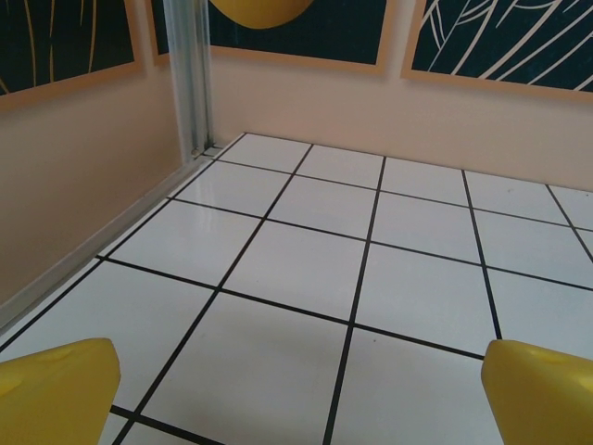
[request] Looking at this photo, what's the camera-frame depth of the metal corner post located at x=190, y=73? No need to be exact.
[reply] roughly 48 cm
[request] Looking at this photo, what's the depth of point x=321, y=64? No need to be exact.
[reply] roughly 46 cm
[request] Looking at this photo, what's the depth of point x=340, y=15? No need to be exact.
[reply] roughly 42 cm
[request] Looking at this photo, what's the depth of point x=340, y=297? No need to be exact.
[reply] roughly 27 cm
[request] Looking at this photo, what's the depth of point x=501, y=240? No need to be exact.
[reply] roughly 35 cm
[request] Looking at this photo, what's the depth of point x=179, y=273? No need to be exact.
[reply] roughly 28 cm
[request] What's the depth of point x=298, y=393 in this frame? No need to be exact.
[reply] roughly 21 cm
